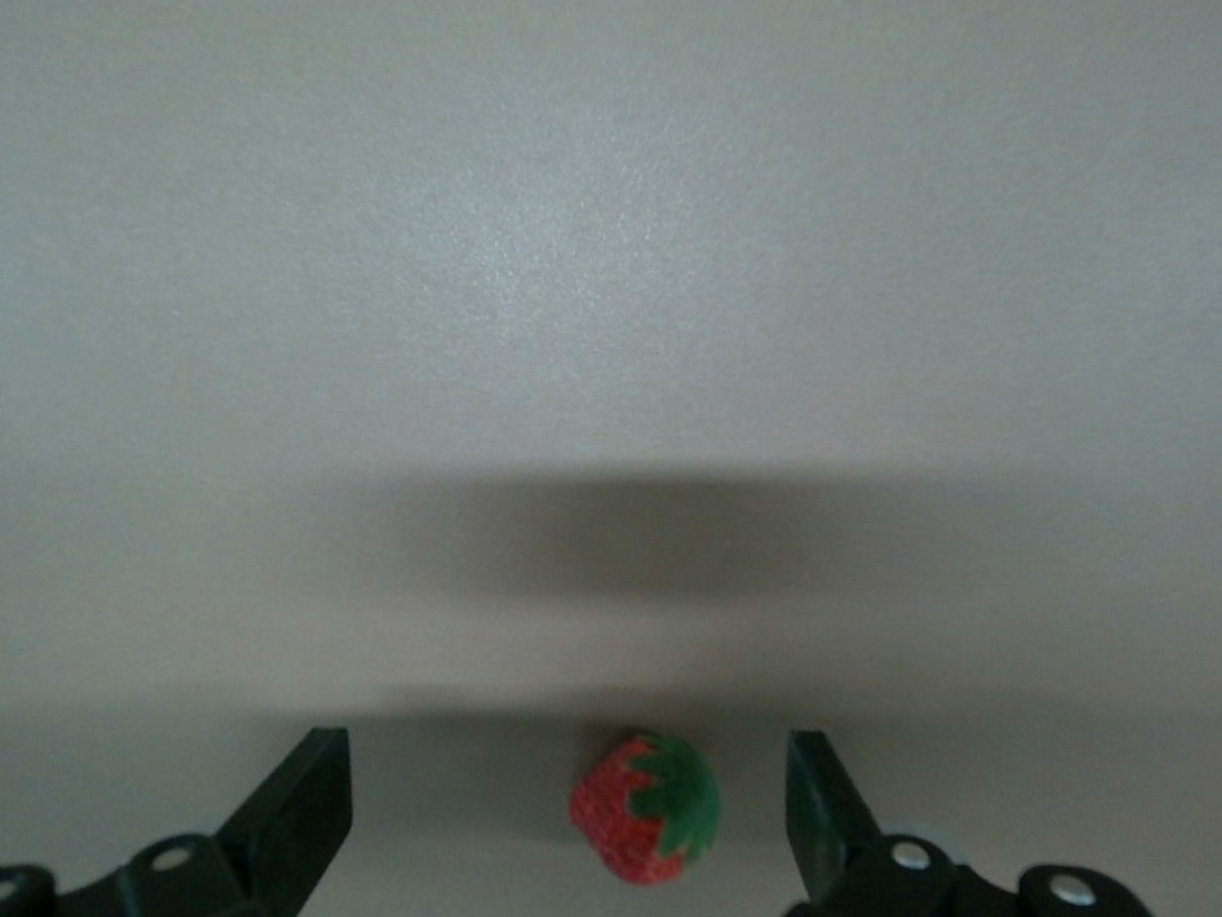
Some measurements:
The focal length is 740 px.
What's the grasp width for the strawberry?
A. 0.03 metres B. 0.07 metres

A. 0.03 metres

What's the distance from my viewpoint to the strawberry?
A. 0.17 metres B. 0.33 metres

A. 0.17 metres

